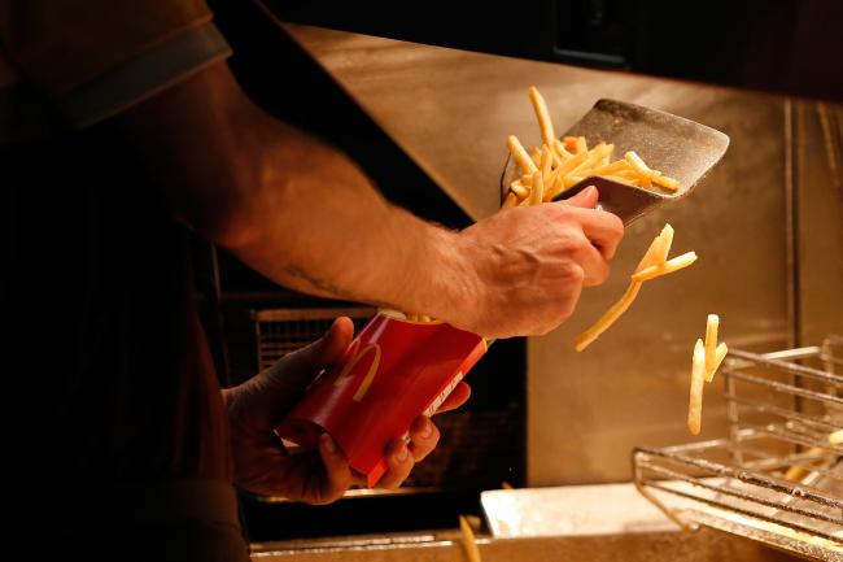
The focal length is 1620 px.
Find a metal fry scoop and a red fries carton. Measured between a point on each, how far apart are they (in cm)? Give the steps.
Metal fry scoop: at (651, 144), depth ≈ 137.2 cm
Red fries carton: at (383, 388), depth ≈ 129.9 cm
Offset across the image ≈ 30.2 cm
Depth offset = 137.2 - 129.9 = 7.3 cm
Distance = √(offset across the image² + depth offset²) = √(30.2² + 7.3²) = 31.1 cm
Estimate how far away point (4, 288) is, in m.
1.013
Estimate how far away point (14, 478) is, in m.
1.011
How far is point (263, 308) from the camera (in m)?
1.791
